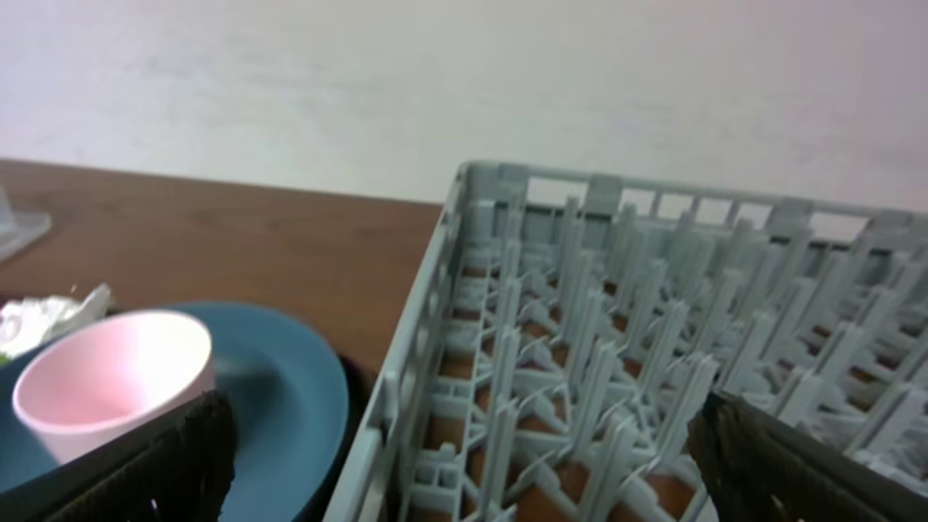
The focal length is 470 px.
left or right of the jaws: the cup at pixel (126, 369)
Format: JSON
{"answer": "left"}
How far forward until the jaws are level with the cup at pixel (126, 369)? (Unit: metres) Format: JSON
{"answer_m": 0.126}
